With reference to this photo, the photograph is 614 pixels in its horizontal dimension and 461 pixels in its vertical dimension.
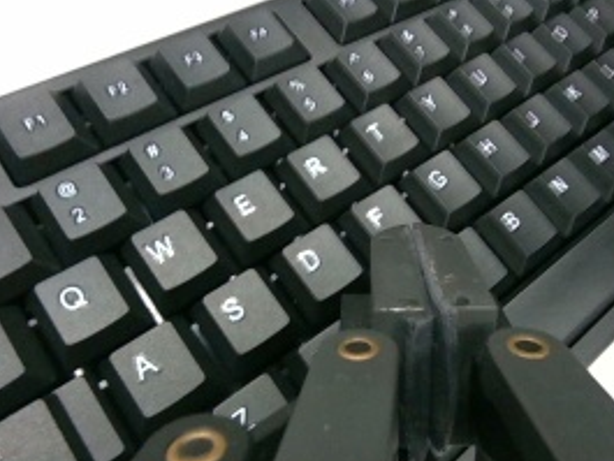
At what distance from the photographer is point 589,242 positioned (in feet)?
0.392

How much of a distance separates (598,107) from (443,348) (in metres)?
0.105

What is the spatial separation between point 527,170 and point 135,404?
4.17 inches

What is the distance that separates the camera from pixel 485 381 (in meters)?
0.067

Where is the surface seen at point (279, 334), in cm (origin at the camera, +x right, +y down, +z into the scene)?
(-0.5, 2.1, 10.2)

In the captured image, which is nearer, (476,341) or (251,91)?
(476,341)

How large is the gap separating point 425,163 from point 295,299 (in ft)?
0.166

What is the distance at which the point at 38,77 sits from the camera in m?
0.150

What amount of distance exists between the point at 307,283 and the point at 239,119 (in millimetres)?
43

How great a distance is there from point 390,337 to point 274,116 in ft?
0.241

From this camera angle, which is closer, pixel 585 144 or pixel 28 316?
pixel 28 316

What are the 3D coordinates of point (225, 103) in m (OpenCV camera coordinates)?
(-0.019, -0.030, 0.124)

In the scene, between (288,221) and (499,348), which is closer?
(499,348)

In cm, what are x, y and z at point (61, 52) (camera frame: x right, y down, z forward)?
(-7.0, -5.1, 15.5)

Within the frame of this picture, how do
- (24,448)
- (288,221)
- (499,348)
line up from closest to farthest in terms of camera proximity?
(499,348) < (24,448) < (288,221)

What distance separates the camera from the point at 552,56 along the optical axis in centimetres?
14.8

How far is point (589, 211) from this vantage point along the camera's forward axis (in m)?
0.123

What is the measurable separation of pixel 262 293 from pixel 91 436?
0.039 metres

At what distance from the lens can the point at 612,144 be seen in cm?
13.2

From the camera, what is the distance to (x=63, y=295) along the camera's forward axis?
10.1cm

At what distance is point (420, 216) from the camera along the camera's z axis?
12.1 centimetres

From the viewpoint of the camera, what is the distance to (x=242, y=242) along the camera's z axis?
0.360 ft

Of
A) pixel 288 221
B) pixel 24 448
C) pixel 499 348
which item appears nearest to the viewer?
pixel 499 348
